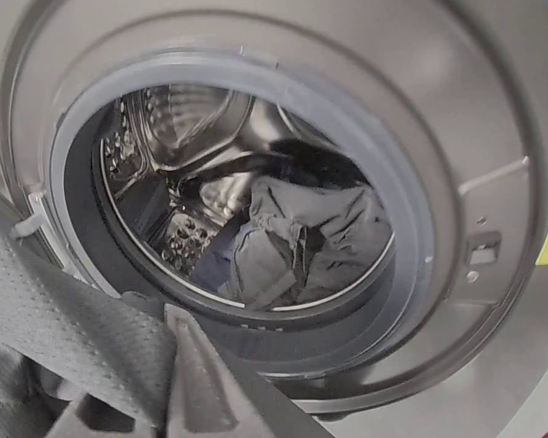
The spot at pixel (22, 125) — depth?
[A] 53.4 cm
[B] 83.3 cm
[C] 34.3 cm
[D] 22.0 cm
[D] 22.0 cm
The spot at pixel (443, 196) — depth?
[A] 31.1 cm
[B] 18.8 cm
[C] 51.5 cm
[B] 18.8 cm
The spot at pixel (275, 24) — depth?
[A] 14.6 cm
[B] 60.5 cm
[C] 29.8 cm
[A] 14.6 cm
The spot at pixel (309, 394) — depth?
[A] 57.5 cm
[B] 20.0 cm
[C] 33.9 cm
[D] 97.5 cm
[C] 33.9 cm
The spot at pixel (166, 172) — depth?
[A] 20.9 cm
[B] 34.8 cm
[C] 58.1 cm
[C] 58.1 cm
